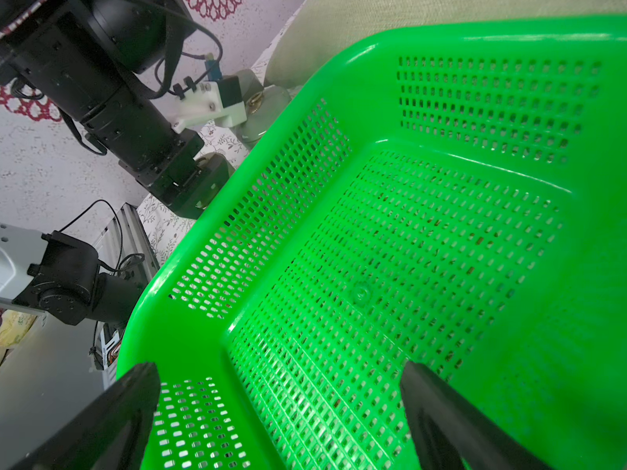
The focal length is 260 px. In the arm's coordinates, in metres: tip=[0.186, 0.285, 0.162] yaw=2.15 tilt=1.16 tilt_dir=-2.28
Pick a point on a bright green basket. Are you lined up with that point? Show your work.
Bright green basket: pixel (432, 222)
Spot straight below the gripper: (387, 407)
Gap right in the image ≈ 0.071 m
Gap up in the image ≈ 0.130 m
Image right, in the arm's axes = (cos(yaw), sin(yaw)) = (cos(2.15), sin(2.15)) = (-0.547, 0.837)
Image up, in the arm's axes = (-sin(yaw), cos(yaw)) = (-0.837, -0.547)
Move = gap right × image right + gap up × image up = 0.071 × (-0.547, 0.837) + 0.130 × (-0.837, -0.547) = (-0.148, -0.012) m
Goal = tip + move = (0.186, 0.285) + (-0.148, -0.012) = (0.038, 0.273) m
Distance to move = √((-0.148)² + (-0.012)²) = 0.148 m
Lined up (within 0.02 m)? 0.148 ≥ 0.02, so no
